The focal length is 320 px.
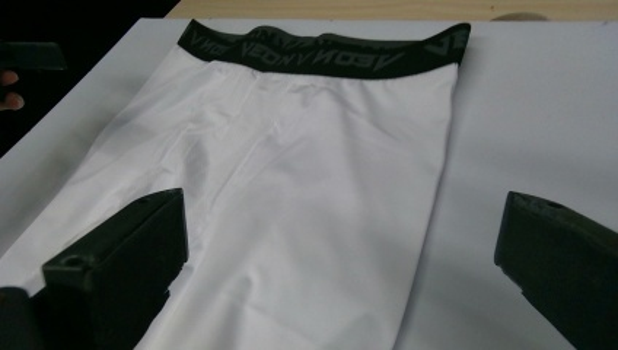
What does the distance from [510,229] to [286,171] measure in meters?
0.162

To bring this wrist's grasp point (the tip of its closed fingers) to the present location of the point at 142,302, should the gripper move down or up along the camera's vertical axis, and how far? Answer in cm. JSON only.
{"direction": "down", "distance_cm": 2.1}

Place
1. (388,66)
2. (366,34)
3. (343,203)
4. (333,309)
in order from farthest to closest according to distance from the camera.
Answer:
1. (366,34)
2. (388,66)
3. (343,203)
4. (333,309)

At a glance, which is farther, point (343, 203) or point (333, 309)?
point (343, 203)

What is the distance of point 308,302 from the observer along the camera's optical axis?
0.555ft

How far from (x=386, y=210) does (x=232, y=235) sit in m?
0.102

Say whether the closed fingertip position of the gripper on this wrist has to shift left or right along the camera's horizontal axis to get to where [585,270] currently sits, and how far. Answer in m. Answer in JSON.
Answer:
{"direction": "right", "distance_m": 0.043}

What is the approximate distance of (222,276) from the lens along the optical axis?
19.5 cm

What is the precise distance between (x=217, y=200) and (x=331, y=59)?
0.473 ft

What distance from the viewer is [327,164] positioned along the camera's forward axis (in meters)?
0.212

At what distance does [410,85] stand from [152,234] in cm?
19.5

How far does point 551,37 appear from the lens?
19.5cm

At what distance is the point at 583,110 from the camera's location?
0.163m

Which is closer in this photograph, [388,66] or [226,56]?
[388,66]

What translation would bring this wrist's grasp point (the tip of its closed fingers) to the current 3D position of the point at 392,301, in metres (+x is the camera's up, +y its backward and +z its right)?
(-0.055, -0.040, 0.032)

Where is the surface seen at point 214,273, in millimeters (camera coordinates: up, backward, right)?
(-61, -197, -58)

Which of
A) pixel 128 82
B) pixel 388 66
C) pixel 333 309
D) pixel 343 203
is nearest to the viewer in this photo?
pixel 333 309

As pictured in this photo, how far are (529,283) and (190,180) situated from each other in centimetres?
23.7

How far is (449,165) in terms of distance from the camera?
0.177m

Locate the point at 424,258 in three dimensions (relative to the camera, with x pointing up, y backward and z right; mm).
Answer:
(-42, -157, 58)

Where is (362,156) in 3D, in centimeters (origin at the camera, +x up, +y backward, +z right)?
(1.2, -20.4, 3.4)

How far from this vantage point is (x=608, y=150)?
149 mm

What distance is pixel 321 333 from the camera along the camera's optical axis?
158 millimetres

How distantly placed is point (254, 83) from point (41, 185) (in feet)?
0.939

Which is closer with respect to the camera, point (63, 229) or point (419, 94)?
point (419, 94)

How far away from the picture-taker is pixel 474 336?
0.436ft

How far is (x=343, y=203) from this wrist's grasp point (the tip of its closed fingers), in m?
0.081
